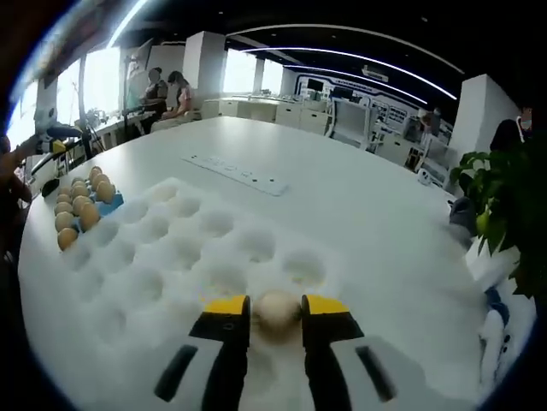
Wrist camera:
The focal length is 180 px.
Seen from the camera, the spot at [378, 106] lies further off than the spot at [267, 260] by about 576.2 cm.
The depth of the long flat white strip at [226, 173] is 35.5 cm.
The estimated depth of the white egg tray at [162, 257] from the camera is 14.2 cm.
